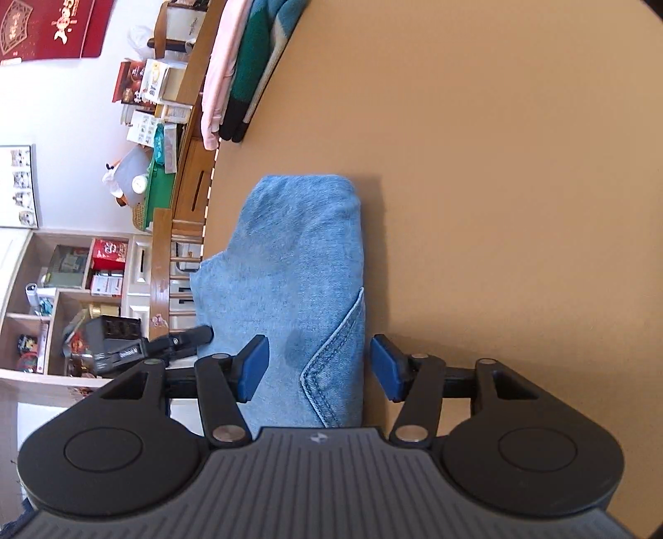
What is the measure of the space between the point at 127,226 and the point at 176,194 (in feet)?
2.310

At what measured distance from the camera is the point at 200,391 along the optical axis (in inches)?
2.85

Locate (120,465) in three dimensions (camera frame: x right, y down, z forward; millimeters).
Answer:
(-39, 35, 40)

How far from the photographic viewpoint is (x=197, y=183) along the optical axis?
98.2cm

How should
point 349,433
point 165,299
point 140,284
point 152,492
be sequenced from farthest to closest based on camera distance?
1. point 140,284
2. point 165,299
3. point 349,433
4. point 152,492

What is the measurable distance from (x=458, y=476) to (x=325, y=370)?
106 mm

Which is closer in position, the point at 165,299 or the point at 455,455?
the point at 455,455

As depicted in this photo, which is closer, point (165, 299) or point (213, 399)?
point (213, 399)

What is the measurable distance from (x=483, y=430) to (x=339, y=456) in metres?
0.031

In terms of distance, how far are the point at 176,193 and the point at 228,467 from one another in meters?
1.089

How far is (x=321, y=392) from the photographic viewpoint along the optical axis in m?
0.145

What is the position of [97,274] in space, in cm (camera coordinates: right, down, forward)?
(-109.1, -1.8, 117.9)

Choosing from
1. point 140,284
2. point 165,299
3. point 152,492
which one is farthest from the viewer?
point 140,284

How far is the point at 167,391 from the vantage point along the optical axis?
0.076 m

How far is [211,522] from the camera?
34 mm

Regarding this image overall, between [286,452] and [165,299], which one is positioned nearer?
[286,452]

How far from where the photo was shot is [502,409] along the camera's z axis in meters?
0.061

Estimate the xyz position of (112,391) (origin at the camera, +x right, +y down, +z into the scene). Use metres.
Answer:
(-0.059, 0.031, 0.066)

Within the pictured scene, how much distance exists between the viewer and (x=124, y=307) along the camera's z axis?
111.7 cm

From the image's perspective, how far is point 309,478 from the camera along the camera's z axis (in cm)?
4.6

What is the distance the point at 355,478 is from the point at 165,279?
882 millimetres

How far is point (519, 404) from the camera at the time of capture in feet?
0.198

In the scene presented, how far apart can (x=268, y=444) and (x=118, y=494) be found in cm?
3.2
